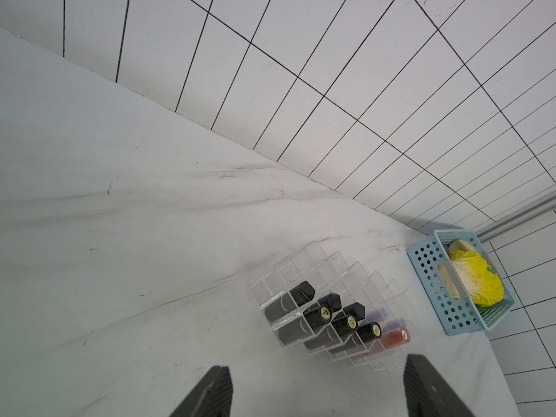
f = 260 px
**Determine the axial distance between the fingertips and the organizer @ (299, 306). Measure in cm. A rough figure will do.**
16 centimetres

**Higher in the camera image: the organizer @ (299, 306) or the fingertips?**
the organizer @ (299, 306)

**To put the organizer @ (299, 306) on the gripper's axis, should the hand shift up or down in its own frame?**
down

